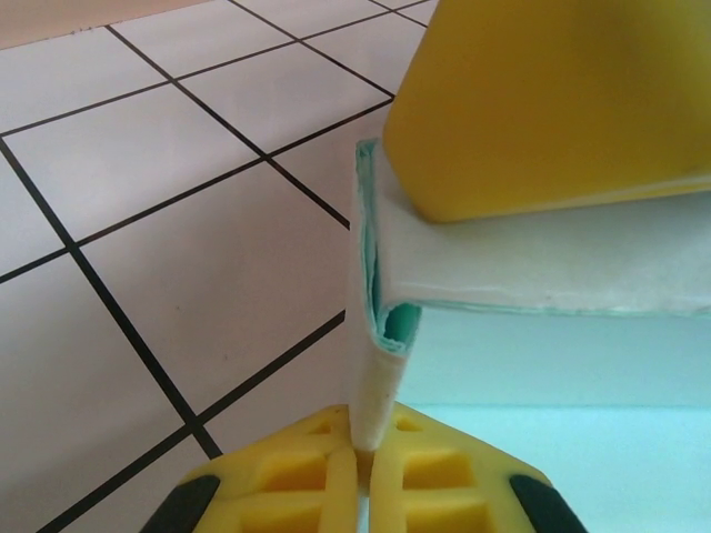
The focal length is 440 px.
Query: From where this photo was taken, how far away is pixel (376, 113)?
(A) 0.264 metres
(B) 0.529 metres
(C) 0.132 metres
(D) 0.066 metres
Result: (A) 0.264 metres
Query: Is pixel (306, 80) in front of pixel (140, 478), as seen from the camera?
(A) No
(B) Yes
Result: (A) No
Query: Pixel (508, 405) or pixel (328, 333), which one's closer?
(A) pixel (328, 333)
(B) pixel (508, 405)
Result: (B) pixel (508, 405)
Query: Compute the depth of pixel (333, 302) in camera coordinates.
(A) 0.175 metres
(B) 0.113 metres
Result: (A) 0.175 metres
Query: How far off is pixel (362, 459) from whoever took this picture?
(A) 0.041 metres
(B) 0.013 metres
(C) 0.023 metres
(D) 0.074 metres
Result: (D) 0.074 metres
